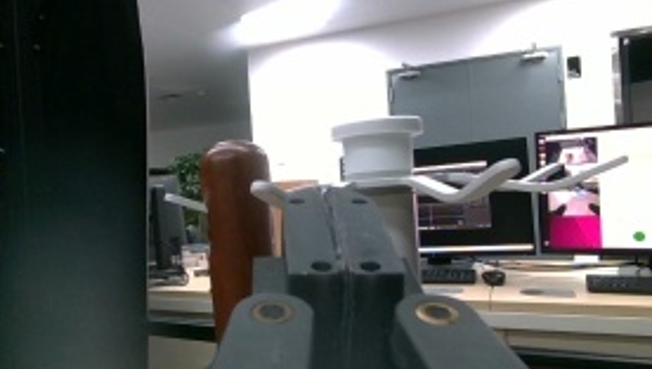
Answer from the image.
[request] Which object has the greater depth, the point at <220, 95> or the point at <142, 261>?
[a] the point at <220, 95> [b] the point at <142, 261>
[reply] [a]
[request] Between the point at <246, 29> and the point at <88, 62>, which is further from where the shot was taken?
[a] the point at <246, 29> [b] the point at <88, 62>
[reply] [a]
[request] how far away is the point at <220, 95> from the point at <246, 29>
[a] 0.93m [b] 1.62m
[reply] [a]
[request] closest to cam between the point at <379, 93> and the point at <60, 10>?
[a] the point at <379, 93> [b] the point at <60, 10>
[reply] [b]
